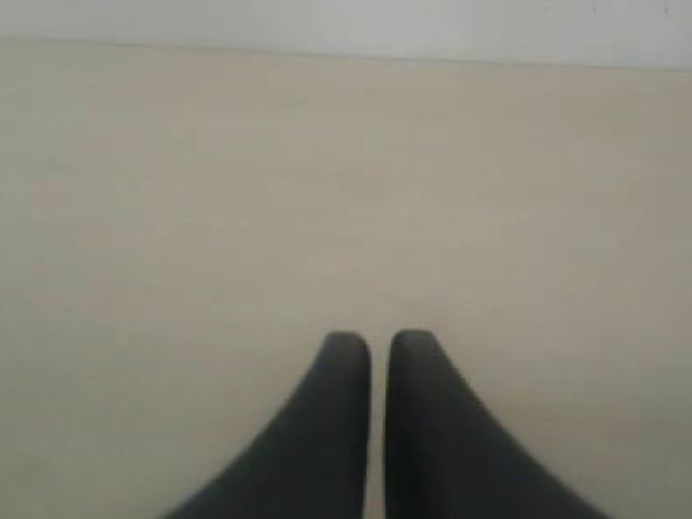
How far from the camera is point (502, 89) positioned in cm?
63.1

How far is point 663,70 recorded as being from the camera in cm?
65.3

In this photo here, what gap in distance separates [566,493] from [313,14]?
629mm

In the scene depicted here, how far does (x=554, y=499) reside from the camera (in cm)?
7.5

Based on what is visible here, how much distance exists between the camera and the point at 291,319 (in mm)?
422

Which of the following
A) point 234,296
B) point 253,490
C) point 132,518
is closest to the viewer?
point 253,490

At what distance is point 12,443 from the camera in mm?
366

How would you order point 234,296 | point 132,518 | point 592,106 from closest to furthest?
point 132,518
point 234,296
point 592,106

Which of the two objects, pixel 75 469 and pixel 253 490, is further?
pixel 75 469

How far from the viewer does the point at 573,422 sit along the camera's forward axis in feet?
1.195

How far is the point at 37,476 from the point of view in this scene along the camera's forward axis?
0.352 metres

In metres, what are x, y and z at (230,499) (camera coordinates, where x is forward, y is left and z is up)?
(0.075, 0.010, -0.020)

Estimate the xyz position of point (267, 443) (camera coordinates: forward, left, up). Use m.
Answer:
(0.084, 0.007, -0.018)

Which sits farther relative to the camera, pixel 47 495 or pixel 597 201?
pixel 597 201

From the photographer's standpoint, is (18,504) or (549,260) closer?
(18,504)

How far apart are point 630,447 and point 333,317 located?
0.150 m

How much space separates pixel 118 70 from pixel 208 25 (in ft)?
0.261

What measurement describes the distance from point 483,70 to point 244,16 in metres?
0.195

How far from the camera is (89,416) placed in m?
0.376

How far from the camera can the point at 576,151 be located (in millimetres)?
551

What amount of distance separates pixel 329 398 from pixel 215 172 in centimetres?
45.5

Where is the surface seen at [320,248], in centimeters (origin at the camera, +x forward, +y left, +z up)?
(46.9, 1.4, 0.6)

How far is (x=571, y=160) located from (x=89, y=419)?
0.332 metres
